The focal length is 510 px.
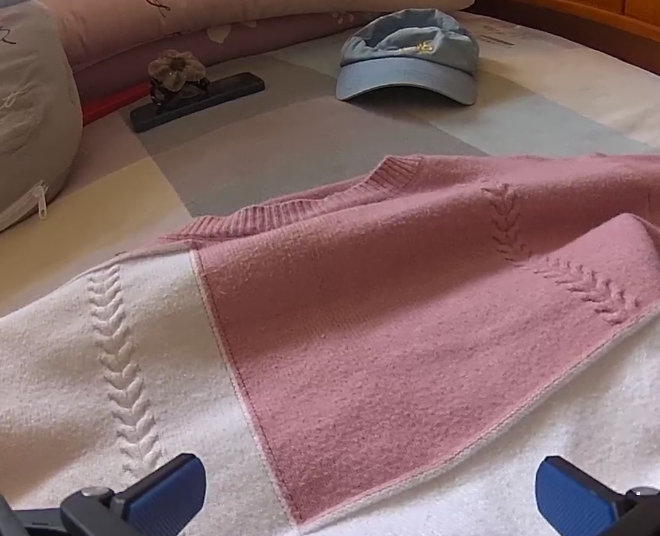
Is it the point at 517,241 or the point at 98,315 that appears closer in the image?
the point at 98,315

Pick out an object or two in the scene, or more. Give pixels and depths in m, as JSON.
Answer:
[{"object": "sweater", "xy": [349, 315], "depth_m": 0.270}]

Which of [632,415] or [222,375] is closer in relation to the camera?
[632,415]

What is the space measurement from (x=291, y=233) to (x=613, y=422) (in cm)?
19.7

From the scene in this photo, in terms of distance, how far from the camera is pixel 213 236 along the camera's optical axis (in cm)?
30.9

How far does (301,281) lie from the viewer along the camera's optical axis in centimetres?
27.8

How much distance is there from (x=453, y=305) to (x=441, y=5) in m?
0.767

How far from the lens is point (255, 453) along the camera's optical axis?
0.203 m

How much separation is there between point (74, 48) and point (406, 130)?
17.85 inches

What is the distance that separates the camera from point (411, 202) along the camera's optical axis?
0.308 metres

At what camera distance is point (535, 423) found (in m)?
0.187

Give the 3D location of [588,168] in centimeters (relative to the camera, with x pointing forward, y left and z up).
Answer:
(32.2, -17.9, 7.5)

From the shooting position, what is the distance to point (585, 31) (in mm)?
751

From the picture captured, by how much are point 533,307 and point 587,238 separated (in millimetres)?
68

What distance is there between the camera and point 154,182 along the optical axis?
0.431 meters

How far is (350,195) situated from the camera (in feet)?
1.064

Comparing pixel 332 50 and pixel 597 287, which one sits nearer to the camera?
pixel 597 287

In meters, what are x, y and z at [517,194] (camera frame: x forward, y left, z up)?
(0.303, -0.116, 0.048)
